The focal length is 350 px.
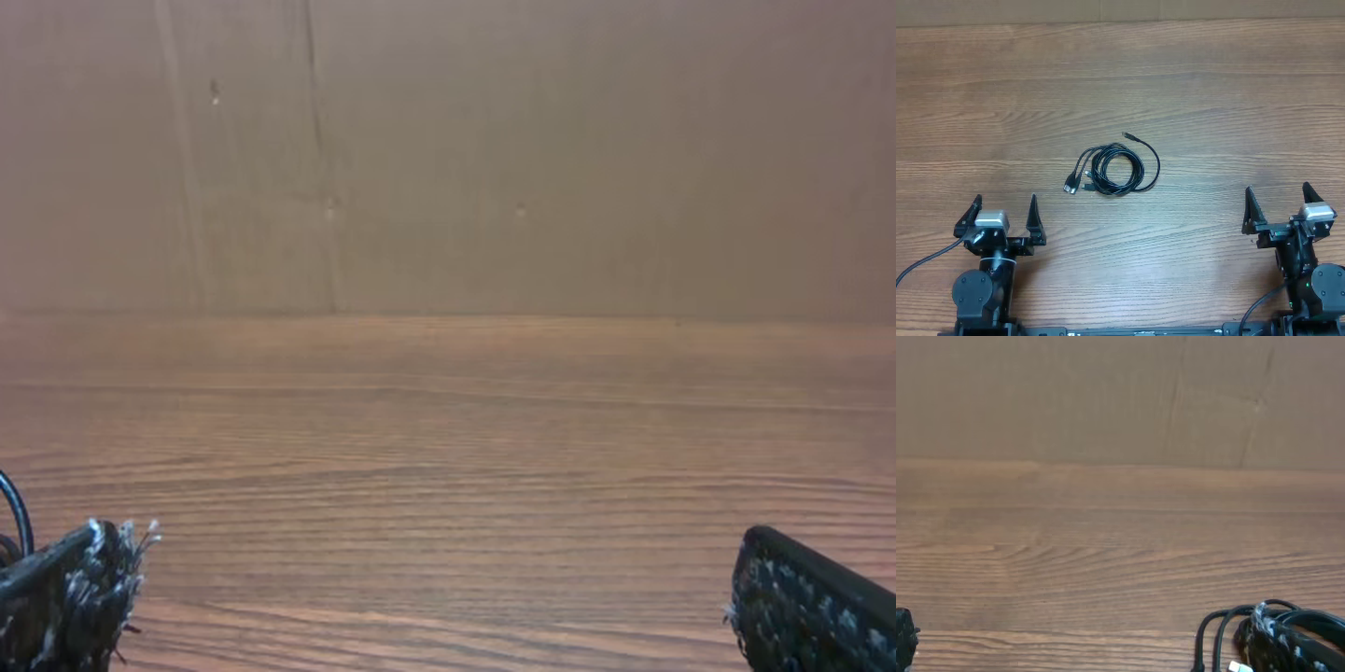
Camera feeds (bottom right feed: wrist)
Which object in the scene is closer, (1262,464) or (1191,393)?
(1191,393)

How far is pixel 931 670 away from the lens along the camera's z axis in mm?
248

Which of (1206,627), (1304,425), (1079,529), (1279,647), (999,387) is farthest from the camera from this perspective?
(1304,425)

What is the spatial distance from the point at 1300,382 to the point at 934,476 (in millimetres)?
619

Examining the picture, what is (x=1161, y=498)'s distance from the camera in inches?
20.60

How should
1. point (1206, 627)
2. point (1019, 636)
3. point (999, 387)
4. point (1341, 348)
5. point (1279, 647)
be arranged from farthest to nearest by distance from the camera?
1. point (1341, 348)
2. point (999, 387)
3. point (1206, 627)
4. point (1019, 636)
5. point (1279, 647)

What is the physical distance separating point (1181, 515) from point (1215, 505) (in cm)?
6.6

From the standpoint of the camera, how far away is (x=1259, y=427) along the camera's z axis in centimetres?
63.3

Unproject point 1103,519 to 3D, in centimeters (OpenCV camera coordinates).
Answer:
(-2.4, 2.1, 45.8)

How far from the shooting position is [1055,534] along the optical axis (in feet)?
1.373

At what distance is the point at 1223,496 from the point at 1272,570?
173 mm

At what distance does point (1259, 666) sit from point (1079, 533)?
13.48 inches

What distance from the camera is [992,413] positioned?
0.566 metres

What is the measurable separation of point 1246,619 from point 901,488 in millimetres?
485

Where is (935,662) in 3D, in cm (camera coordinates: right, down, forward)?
(-14.4, 12.5, 25.4)

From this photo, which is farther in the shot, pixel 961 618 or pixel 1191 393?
pixel 1191 393

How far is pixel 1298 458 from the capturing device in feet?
2.202

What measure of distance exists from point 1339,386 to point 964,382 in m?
0.621

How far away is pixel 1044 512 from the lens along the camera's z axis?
460mm

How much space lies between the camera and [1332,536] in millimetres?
474

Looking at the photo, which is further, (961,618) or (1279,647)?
(961,618)

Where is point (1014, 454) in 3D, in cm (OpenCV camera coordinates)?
(-19.1, -8.9, 60.4)

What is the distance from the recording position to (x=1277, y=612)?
0.336 meters
